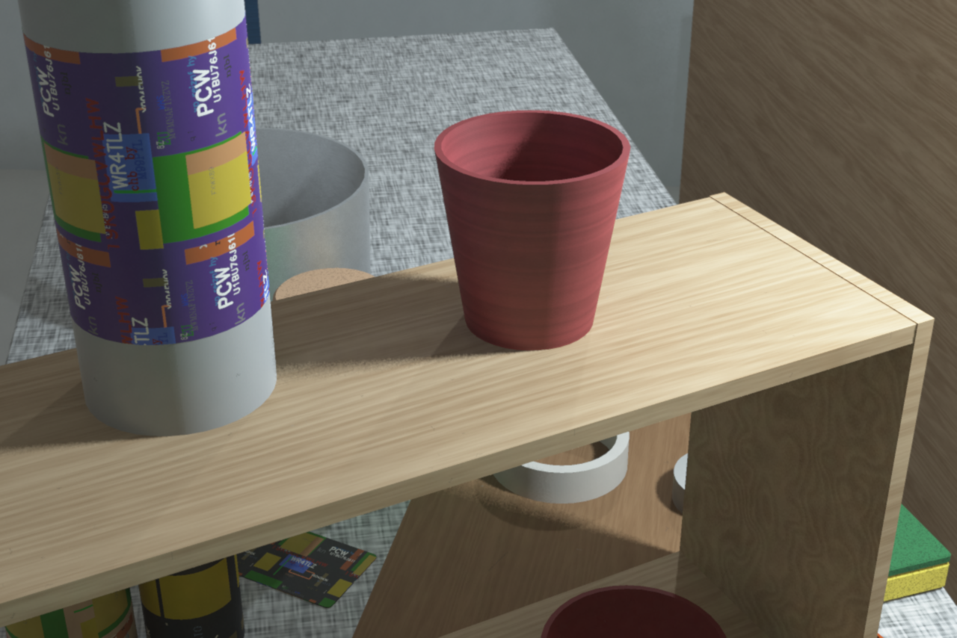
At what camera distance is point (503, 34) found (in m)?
1.724

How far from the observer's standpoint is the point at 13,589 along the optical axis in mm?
449

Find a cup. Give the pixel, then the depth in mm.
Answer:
(531, 228), 542 mm

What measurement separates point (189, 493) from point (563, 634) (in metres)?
0.303

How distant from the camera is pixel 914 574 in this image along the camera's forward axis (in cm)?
79.5

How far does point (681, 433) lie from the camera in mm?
952

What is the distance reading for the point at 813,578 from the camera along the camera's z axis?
2.331 ft

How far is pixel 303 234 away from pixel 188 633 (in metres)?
0.341

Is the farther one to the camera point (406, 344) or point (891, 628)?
point (891, 628)

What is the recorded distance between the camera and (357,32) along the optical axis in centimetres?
322.6

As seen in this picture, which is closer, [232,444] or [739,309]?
[232,444]

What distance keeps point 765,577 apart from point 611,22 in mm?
2559

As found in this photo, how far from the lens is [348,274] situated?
2.969 feet

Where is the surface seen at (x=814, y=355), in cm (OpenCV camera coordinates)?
(13.9, 1.5, 57.5)

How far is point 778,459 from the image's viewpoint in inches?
28.10

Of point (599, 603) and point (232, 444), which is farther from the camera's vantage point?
point (599, 603)

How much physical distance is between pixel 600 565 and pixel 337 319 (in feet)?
0.990

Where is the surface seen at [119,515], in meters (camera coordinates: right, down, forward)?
(-0.125, 0.068, 0.482)
